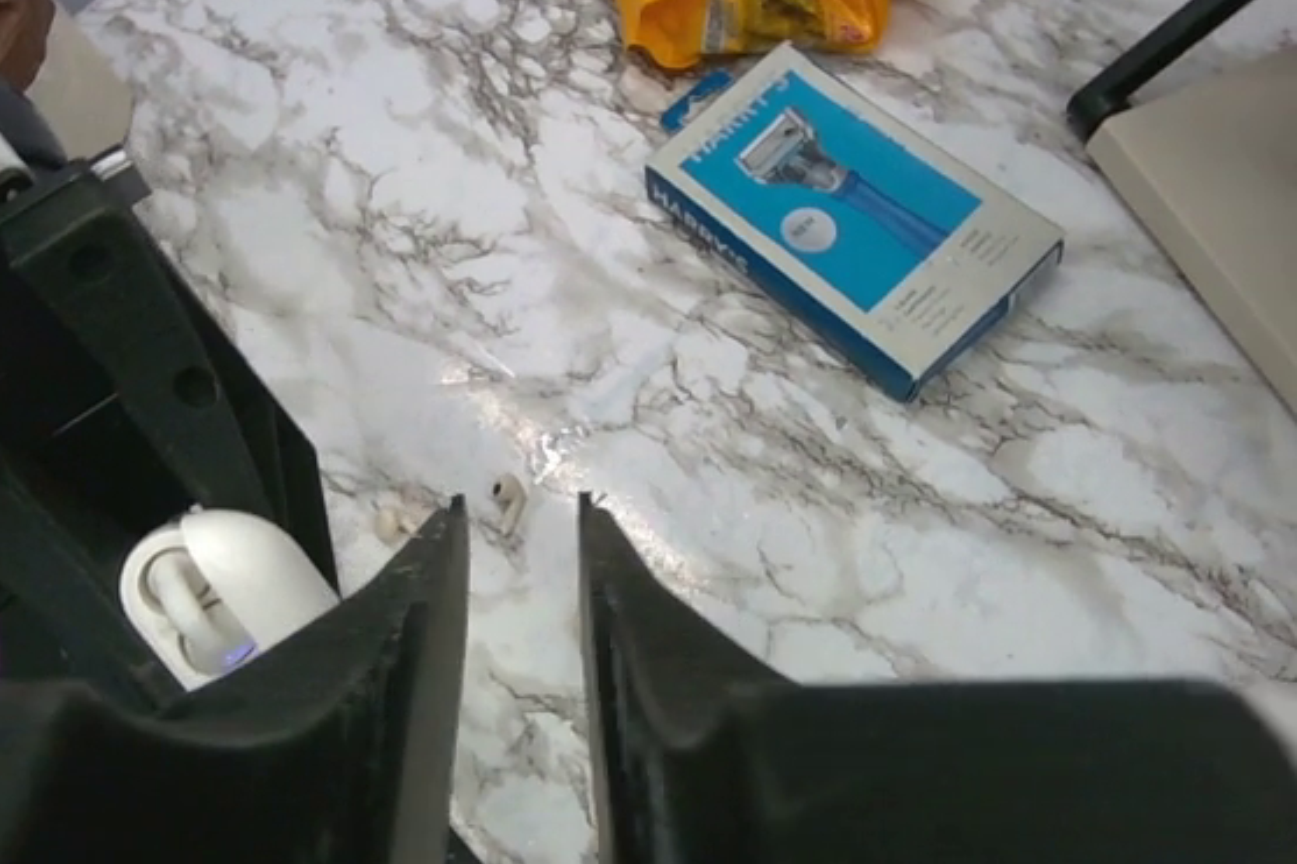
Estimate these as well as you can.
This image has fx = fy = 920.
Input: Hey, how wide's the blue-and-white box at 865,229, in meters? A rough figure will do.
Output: 0.12 meters
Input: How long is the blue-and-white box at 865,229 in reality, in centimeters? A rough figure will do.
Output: 19 centimeters
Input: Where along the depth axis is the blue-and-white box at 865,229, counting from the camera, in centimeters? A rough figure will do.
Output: 47 centimeters
